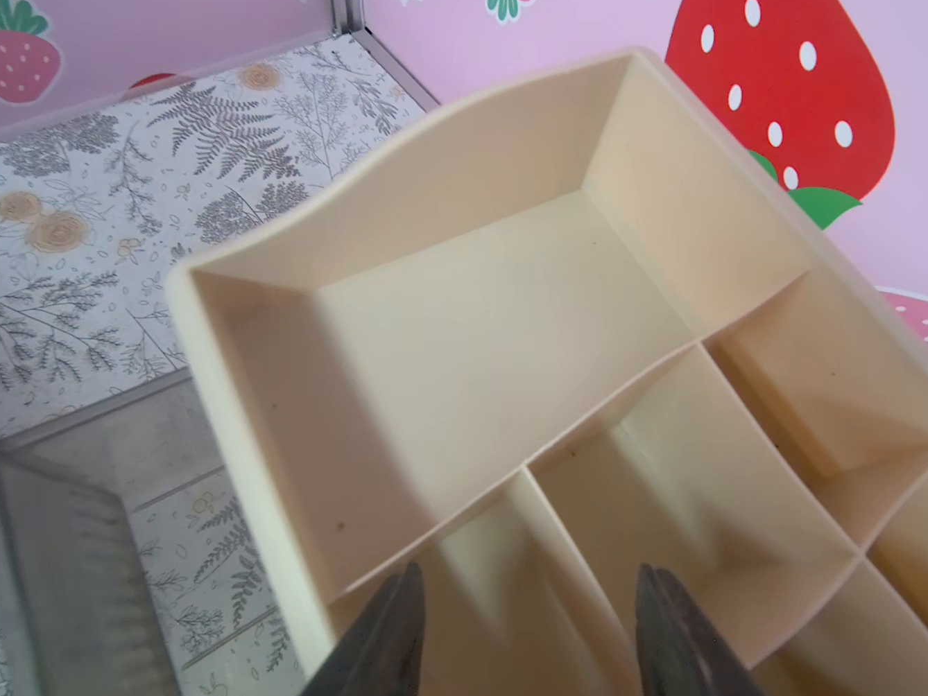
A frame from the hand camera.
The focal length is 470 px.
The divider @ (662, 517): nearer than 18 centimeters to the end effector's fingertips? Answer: yes
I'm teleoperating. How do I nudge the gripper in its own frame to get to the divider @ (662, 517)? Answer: right 4.6 centimeters, down 3.5 centimeters, forward 5.6 centimeters
